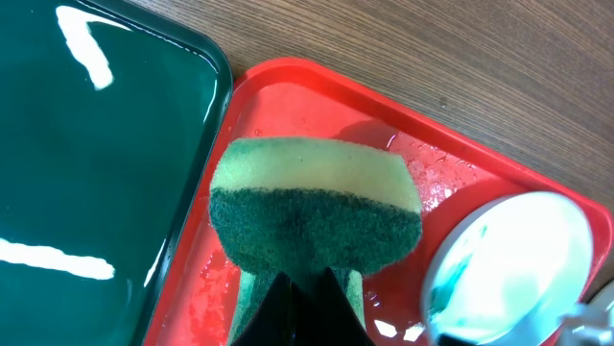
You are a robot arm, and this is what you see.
**Question:** how far away is point [156, 116] from the camera in this shot
Answer in a sentence.
**Answer:** The depth is 0.195 m.

**Question:** Estimate how far from the lens point [492, 120] is. Tell me briefly.
**Answer:** About 0.263 m.

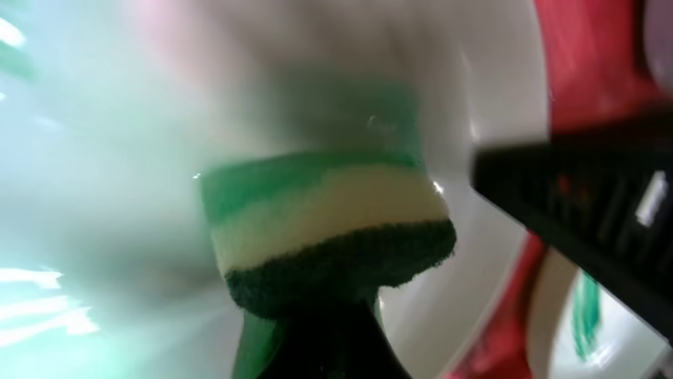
**Question:** how far away is point [407, 117] from the camera in this shot
Answer in a sentence.
**Answer:** The depth is 0.099 m.

**Question:** Estimate how far from the lens point [278, 46] is. Tell me briefly.
**Answer:** About 0.075 m.

